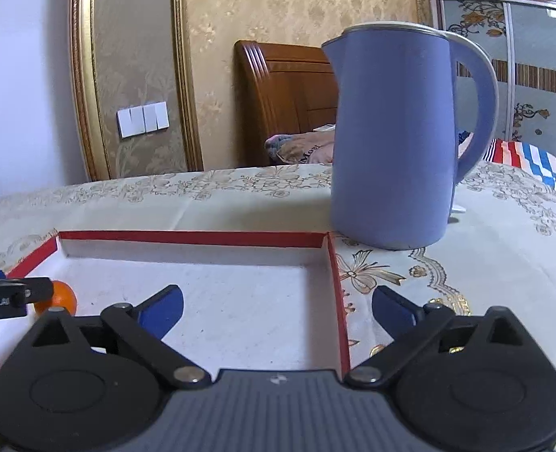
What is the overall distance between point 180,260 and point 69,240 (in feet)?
0.487

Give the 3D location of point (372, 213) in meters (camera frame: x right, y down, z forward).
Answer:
(0.098, -0.013, 0.299)

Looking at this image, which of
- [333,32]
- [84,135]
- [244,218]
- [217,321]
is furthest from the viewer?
[333,32]

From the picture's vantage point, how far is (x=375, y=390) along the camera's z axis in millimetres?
53

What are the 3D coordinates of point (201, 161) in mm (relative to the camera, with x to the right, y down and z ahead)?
(-284, -239, 1076)

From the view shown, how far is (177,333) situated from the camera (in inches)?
8.20

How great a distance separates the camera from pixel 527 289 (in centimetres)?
20.9

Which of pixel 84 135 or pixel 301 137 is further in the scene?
pixel 301 137

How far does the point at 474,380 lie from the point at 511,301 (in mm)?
230

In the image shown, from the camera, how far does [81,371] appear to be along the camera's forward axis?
5.0 cm

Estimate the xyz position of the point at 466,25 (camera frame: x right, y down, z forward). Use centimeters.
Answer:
(211.5, -221.1, 229.0)

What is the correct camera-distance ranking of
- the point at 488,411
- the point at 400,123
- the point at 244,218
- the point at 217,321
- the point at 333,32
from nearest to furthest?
the point at 488,411 < the point at 217,321 < the point at 400,123 < the point at 244,218 < the point at 333,32

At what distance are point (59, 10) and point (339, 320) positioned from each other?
114.1 cm

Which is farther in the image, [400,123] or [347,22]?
[347,22]

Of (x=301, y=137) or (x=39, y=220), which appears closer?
(x=39, y=220)

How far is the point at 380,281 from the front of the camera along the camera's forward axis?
0.253m

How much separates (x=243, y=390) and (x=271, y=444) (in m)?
0.015

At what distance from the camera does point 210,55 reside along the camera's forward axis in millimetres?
993

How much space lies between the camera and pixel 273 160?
1096mm

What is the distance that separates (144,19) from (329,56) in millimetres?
834

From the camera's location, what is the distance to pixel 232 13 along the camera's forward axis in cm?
98.5

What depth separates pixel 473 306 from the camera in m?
0.208

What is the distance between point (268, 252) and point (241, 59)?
104.3 centimetres
